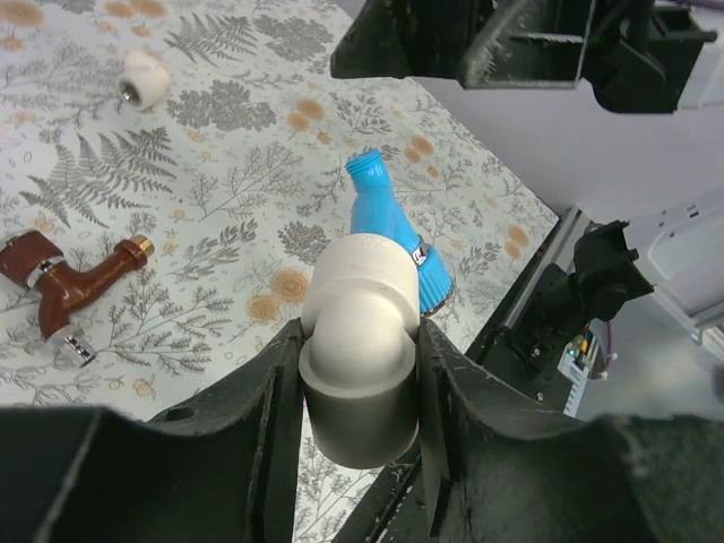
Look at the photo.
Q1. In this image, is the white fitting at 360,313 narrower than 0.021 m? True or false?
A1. False

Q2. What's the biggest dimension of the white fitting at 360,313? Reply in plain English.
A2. Physically, the white fitting at 360,313 is about 0.072 m in length.

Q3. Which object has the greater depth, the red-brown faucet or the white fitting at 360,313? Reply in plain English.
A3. Between the red-brown faucet and the white fitting at 360,313, the one lying at greater depth is the red-brown faucet.

